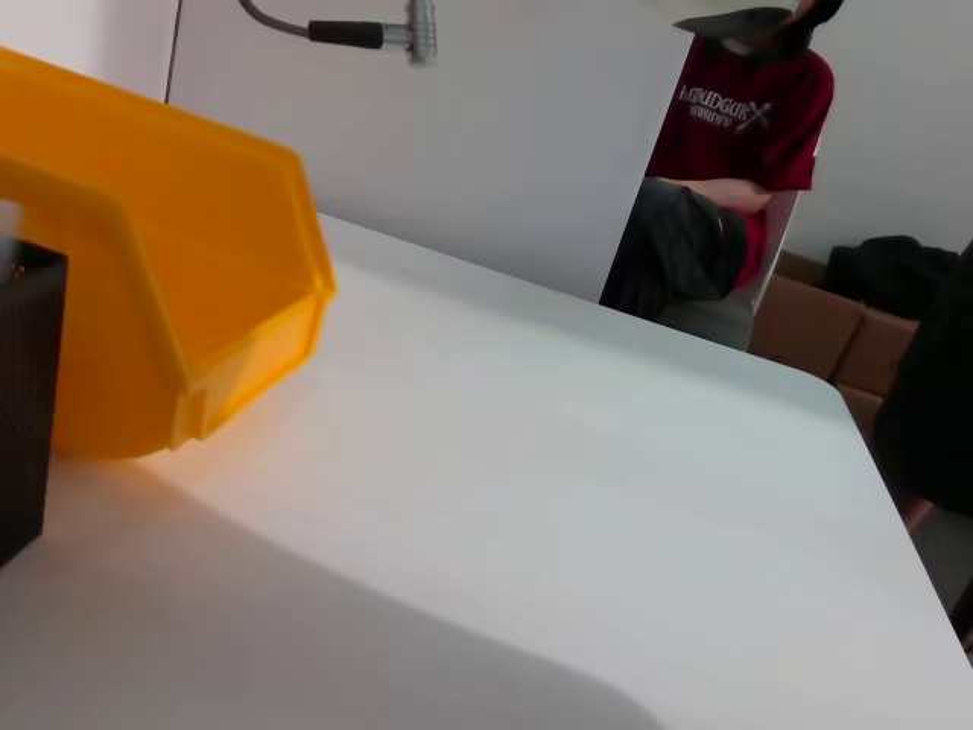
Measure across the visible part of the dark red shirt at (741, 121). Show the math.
True size ≈ 26.4 cm
Opposite edges: (734, 177), (749, 59)
Apparent size = √((749 − 734)² + (177 − 59)²) = 119 px
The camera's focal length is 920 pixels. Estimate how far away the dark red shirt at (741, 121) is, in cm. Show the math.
Depth = focal length × true size / apparent size = 920 × 26.4 / 119 = 204.1 cm
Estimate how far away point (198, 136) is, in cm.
45.3
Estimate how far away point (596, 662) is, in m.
0.364
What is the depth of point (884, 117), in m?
2.637
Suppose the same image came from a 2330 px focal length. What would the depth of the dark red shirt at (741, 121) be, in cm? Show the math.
Depth = focal length × true size / apparent size = 2330 × 26.4 / 119 = 516.9 cm
